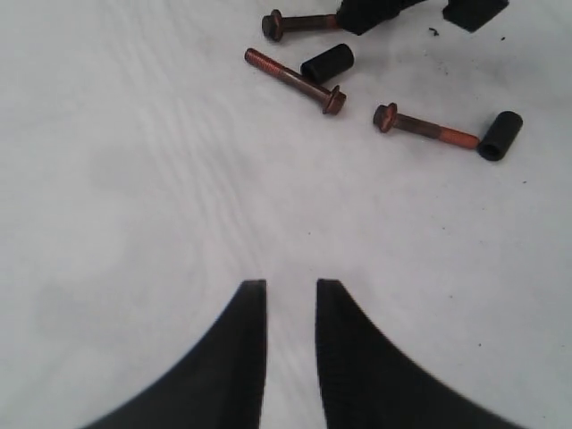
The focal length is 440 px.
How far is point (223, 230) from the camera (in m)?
0.25
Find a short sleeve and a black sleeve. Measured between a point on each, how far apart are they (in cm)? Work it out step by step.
Short sleeve: pixel (326, 63), depth ≈ 28.9 cm
Black sleeve: pixel (500, 134), depth ≈ 29.5 cm
Offset across the image ≈ 12.4 cm
Depth offset = 29.5 − 28.9 = 0.6 cm
Distance = √(offset across the image² + depth offset²) = √(12.4² + 0.6²) = 12.4 cm
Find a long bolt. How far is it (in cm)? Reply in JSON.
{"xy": [296, 80], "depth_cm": 28.6}
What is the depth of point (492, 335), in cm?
25.4
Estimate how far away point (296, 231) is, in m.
0.26
